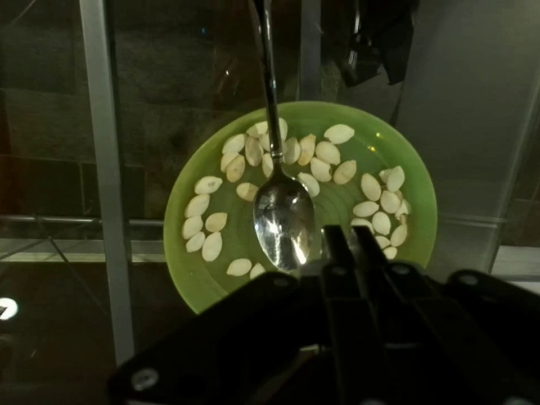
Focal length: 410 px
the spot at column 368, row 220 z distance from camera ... 29.4 cm.
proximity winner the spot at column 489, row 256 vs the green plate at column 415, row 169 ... The green plate at column 415, row 169.
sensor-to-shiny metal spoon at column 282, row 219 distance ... 25.8 cm.
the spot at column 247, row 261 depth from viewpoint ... 29.9 cm.
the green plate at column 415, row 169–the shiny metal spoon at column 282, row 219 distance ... 9.3 cm.
